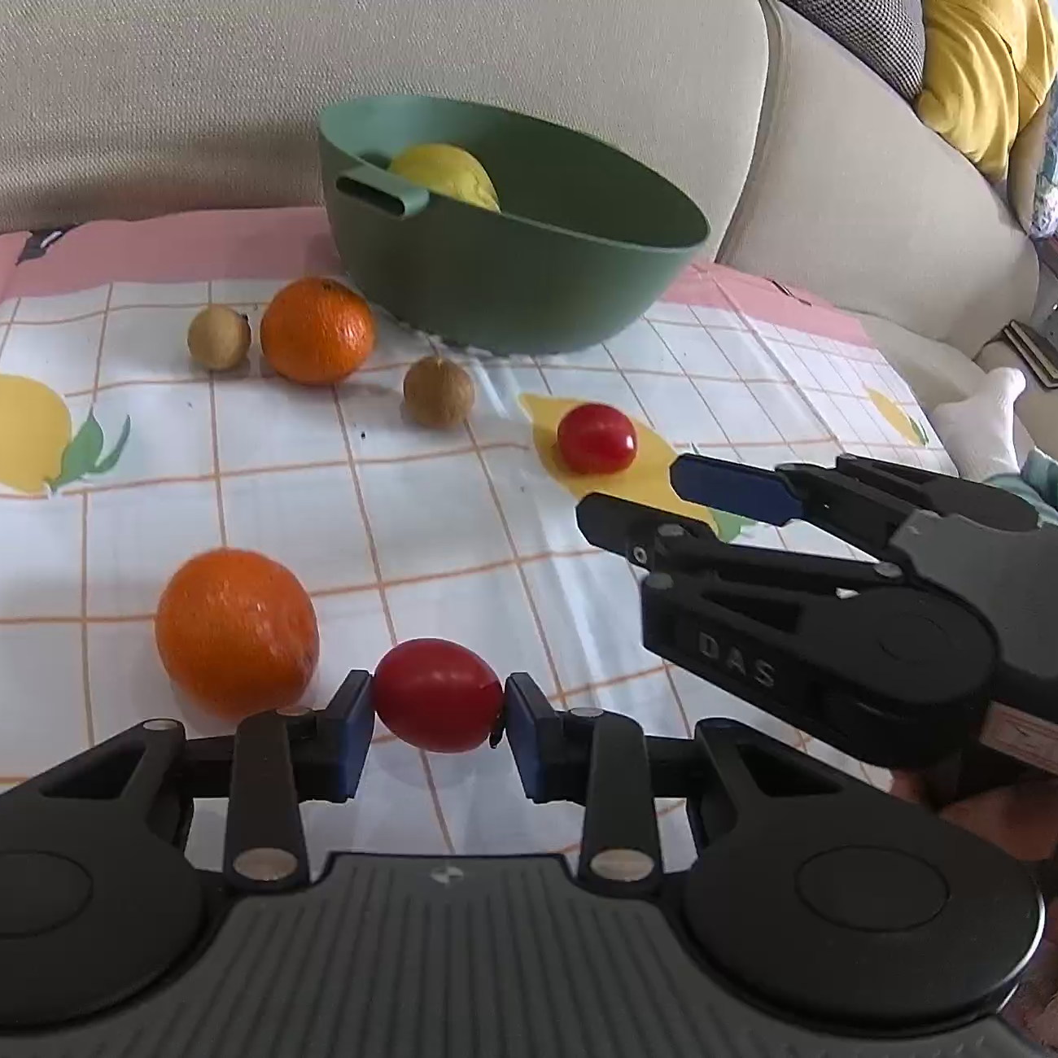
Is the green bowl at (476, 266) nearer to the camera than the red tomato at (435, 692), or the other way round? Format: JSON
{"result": "red tomato"}
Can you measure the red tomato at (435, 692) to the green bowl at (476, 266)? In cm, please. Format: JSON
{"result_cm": 15.5}
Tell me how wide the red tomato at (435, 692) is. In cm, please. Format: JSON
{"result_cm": 3.1}
